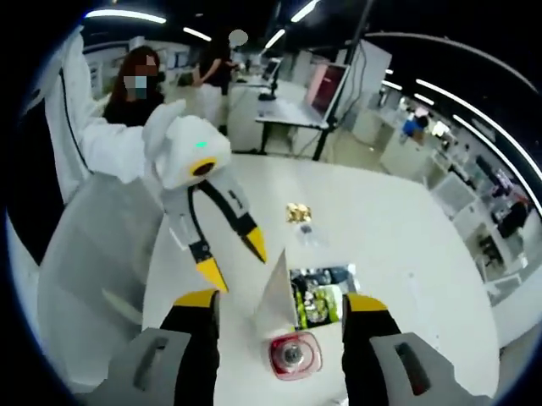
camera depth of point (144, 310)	7.9 in
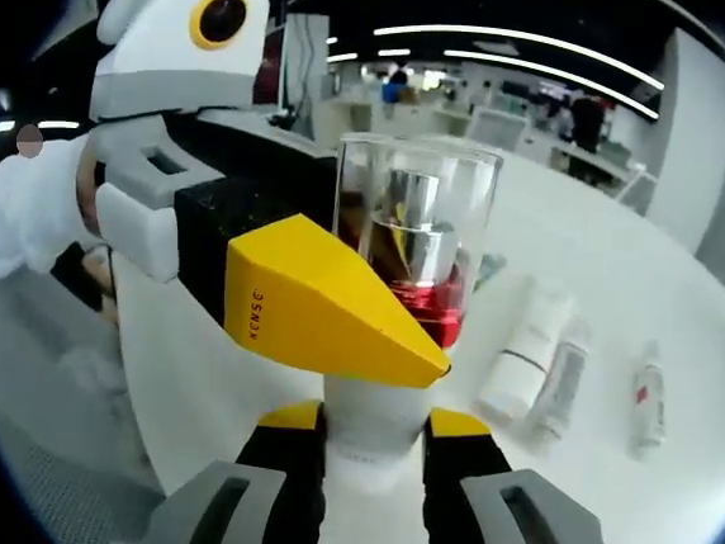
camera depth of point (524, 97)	110.9 in
